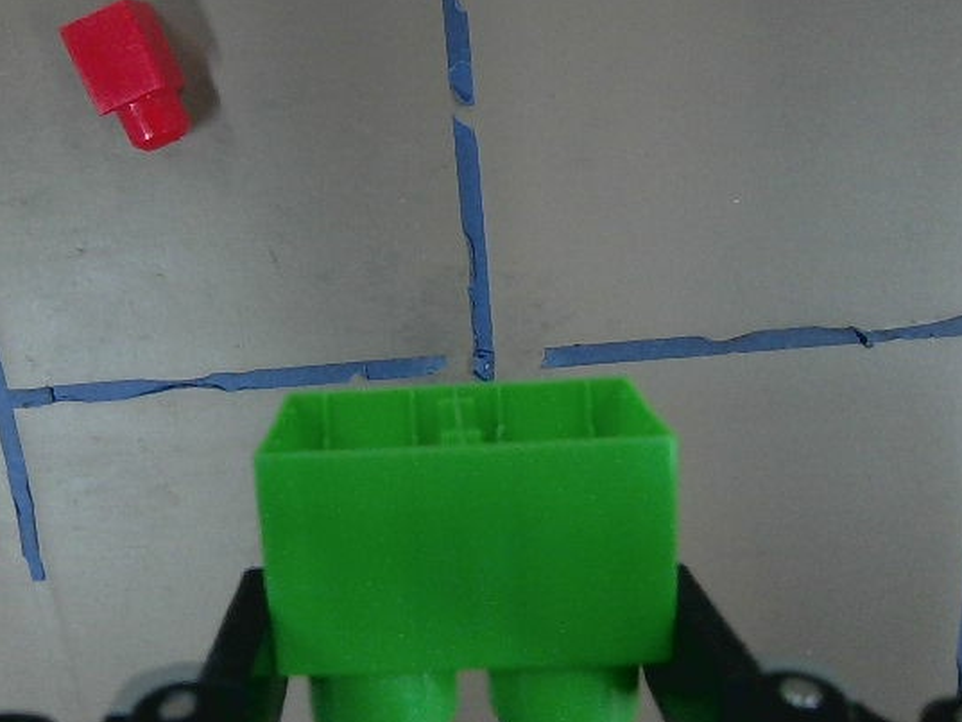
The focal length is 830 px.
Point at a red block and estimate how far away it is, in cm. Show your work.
Position in the image: (117, 45)
Edges: (102, 10), (162, 144)
Apparent span = √((162 - 102)² + (144 - 10)²) = 147 px
True span ≈ 5.6 cm
Distance = focal length × true span / apparent span = 830 × 5.6 / 147 = 31.6 cm
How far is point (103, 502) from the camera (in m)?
0.421
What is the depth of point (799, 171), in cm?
36.4
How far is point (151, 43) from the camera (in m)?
0.336
